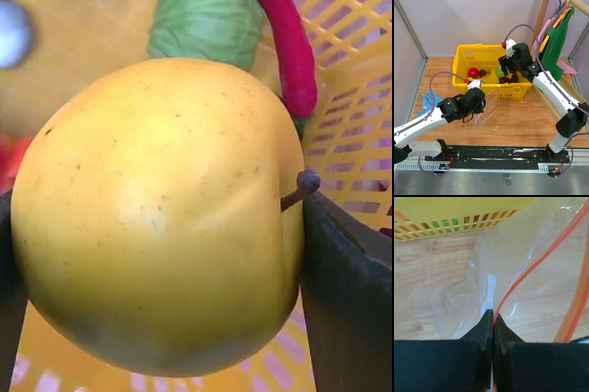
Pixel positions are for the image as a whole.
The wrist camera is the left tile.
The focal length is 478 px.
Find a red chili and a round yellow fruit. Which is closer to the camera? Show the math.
Red chili: at (281, 27), depth: about 36.6 cm
Round yellow fruit: at (143, 162), depth: about 9.9 cm
Depths: 9.9 < 36.6
Answer: round yellow fruit
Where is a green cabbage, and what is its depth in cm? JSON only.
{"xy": [204, 15], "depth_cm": 33.0}
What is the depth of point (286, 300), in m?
0.113
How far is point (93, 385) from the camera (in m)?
0.244
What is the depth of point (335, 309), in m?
0.102
